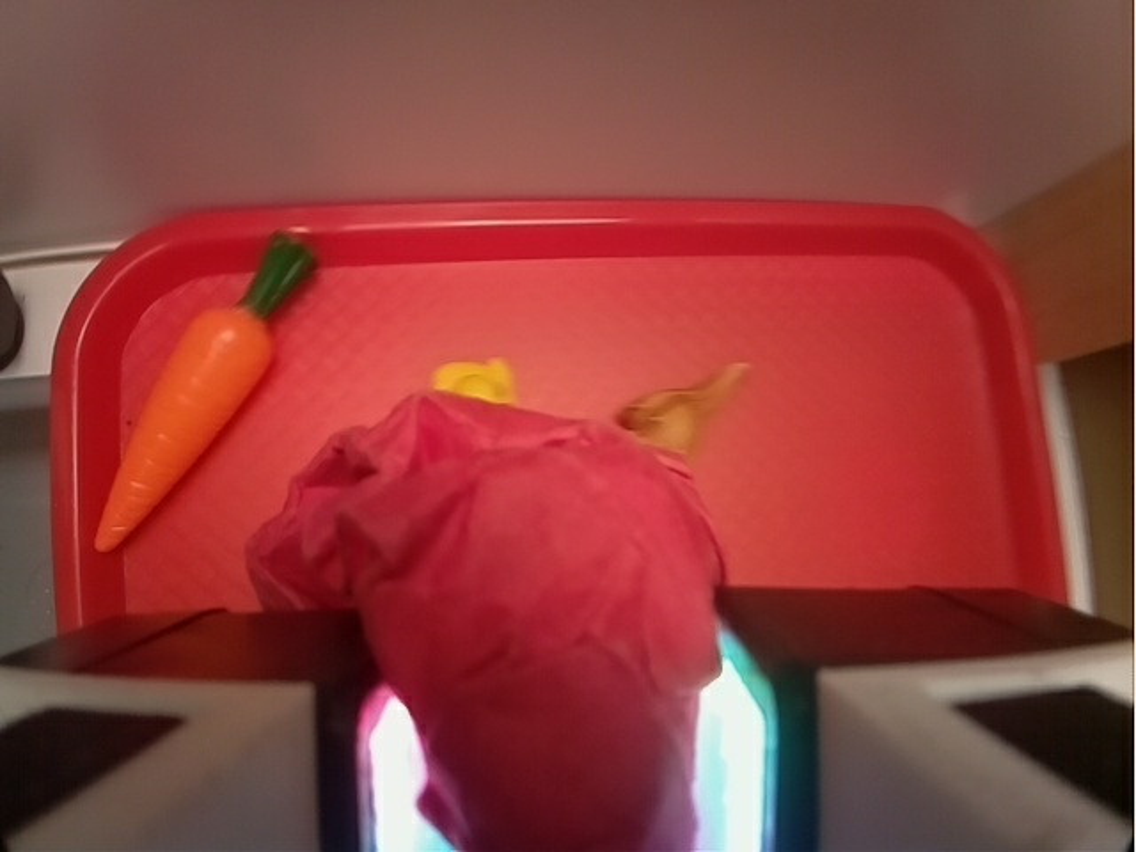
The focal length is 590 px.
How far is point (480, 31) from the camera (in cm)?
15.9
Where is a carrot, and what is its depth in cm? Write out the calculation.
Location: (222, 354)
Edges: (95, 546), (297, 241)
Apparent span = √((297 - 95)² + (546 - 241)²) = 366 px
Physical span ≈ 12.9 cm
Distance from the camera = focal length · physical span / apparent span = 590 · 12.9 / 366 = 20.8 cm
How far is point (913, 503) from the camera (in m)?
0.26
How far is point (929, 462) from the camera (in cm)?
26.1
